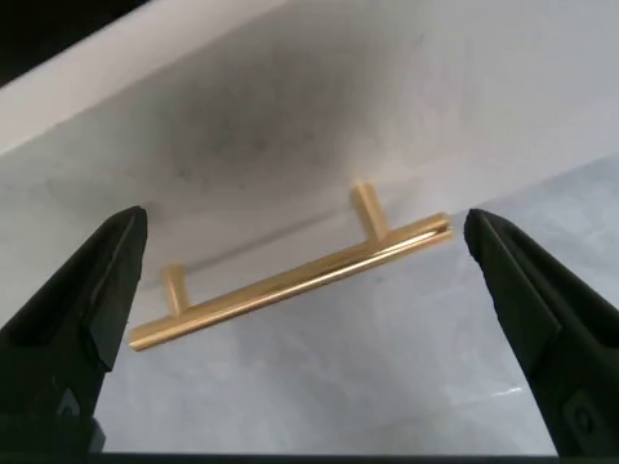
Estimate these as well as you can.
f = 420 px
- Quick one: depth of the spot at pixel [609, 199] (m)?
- 0.581 m
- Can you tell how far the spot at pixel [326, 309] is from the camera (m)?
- 0.646 m
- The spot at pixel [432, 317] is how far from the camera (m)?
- 0.610 m
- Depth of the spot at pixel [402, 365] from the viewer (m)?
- 0.614 m
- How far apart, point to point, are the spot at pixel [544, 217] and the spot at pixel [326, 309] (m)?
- 0.330 m
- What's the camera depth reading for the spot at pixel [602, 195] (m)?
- 0.584 m
